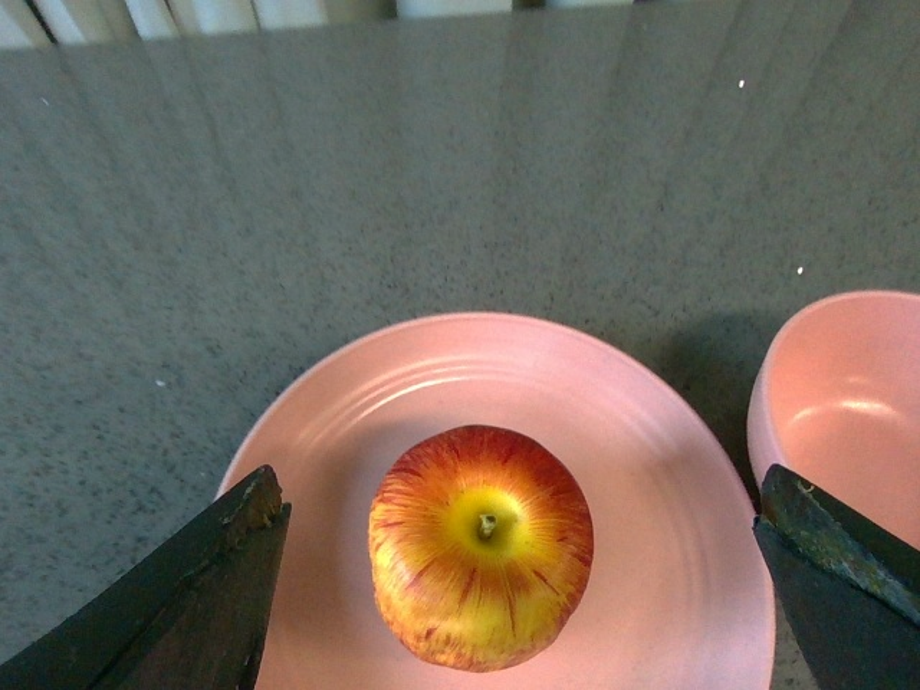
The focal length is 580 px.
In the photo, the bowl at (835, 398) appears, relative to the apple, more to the right.
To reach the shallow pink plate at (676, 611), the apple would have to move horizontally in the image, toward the right.
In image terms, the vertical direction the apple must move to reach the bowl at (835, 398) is up.
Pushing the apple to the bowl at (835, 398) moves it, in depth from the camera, farther
